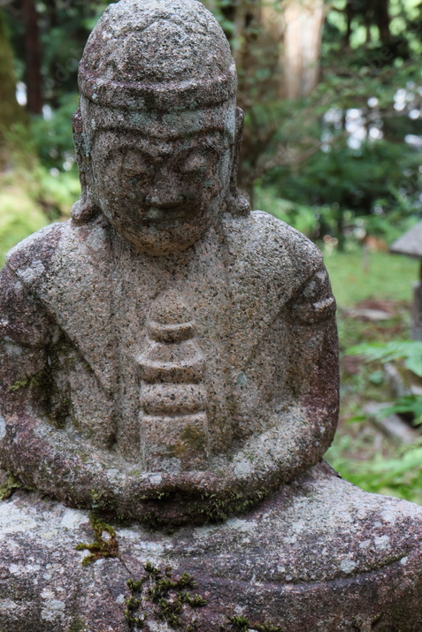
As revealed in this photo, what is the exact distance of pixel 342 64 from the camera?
818 cm

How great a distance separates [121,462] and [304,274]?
907 millimetres

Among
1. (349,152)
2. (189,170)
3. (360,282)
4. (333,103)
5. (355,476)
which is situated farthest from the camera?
(349,152)

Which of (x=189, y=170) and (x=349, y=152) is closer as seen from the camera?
(x=189, y=170)

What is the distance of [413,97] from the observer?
811 cm

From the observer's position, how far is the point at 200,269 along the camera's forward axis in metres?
2.90

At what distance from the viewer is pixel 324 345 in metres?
3.10

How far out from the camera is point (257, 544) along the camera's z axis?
274 cm

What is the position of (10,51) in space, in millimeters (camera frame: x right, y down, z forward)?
(-2228, -2933, 9561)

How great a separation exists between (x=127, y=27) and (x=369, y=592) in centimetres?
185

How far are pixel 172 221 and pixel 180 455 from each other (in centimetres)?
76

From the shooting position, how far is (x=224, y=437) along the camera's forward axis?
9.58ft

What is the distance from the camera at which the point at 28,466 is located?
2868 millimetres

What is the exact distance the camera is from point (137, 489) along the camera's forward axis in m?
2.73

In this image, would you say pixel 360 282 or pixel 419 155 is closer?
pixel 360 282

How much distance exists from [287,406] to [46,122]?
7716mm

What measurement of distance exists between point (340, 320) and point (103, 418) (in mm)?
6985

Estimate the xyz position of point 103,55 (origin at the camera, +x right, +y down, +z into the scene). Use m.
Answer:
(-0.32, -0.77, 2.55)

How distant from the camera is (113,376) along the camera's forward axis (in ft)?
9.47

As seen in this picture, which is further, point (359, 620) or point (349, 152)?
point (349, 152)

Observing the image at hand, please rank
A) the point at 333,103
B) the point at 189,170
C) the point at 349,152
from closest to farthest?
the point at 189,170
the point at 333,103
the point at 349,152

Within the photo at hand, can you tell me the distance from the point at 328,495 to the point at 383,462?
176 centimetres

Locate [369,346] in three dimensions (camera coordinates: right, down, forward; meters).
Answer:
(0.77, 0.15, 4.25)
